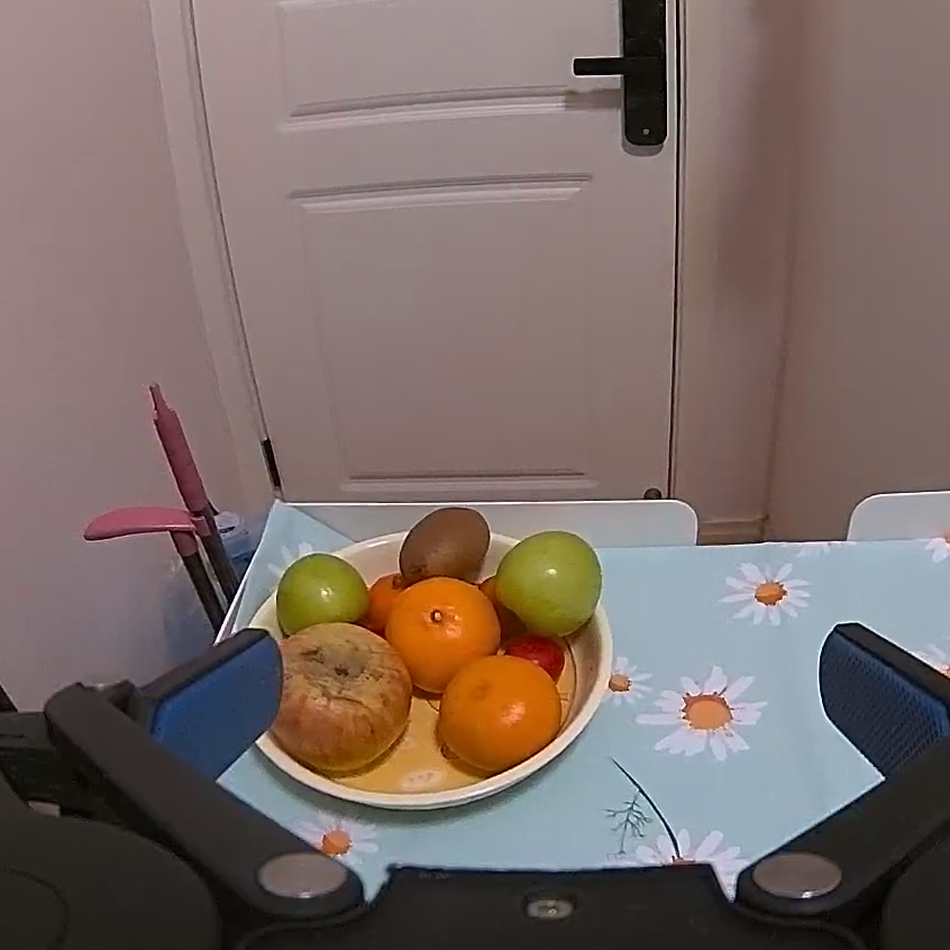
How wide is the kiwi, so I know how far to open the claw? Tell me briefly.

Best guess: 5 cm.

